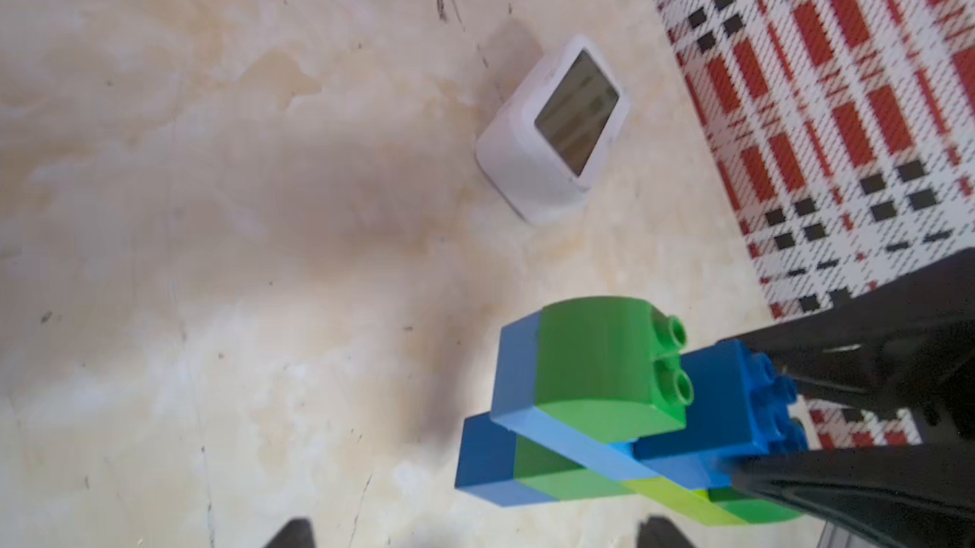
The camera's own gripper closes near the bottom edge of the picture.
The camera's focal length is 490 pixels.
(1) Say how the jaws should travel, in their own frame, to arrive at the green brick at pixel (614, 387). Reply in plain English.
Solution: Approximately 3.7 centimeters to the right, 0.3 centimeters up and 4.1 centimeters forward.
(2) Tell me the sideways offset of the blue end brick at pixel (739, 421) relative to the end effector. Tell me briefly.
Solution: Estimate: 7.6 centimeters to the right.
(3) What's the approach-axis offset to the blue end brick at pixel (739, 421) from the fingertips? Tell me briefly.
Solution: 4.4 centimeters from the fingertips.
